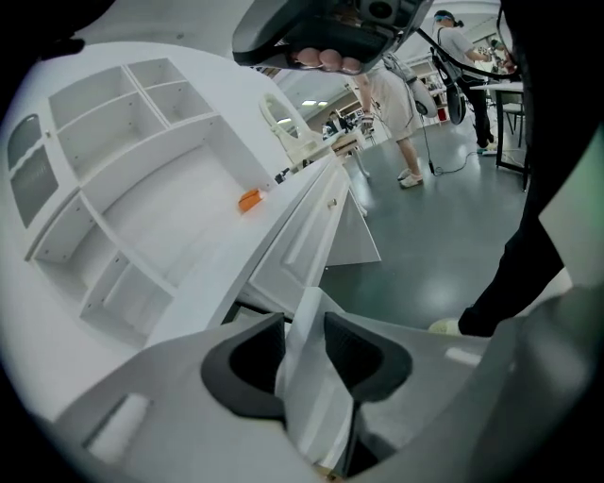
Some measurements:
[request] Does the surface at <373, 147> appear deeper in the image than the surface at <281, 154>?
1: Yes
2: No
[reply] 1
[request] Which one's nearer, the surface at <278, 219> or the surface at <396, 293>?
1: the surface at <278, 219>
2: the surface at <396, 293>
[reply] 1
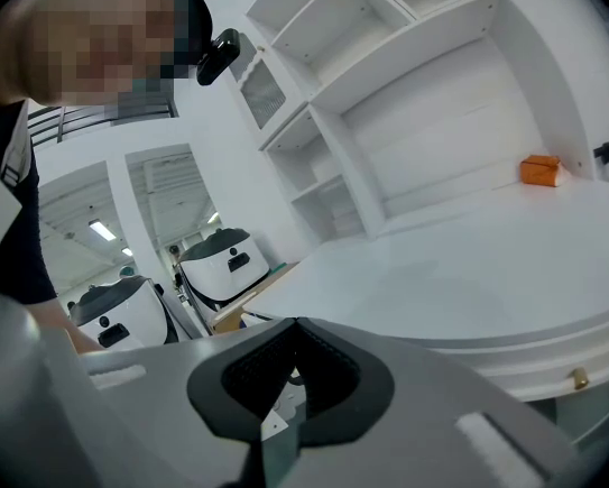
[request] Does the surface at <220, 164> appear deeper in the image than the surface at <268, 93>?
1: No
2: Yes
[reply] 2
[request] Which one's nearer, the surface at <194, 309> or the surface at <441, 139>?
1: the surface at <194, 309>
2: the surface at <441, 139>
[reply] 2
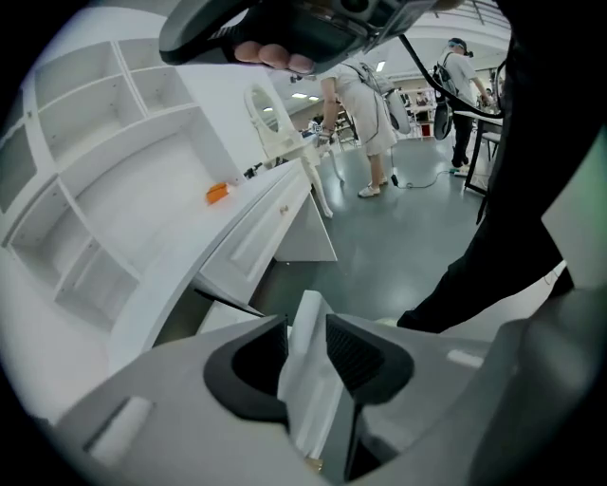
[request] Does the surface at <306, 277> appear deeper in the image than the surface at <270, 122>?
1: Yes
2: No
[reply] 2
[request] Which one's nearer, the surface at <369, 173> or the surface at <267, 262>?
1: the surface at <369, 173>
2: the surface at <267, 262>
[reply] 2
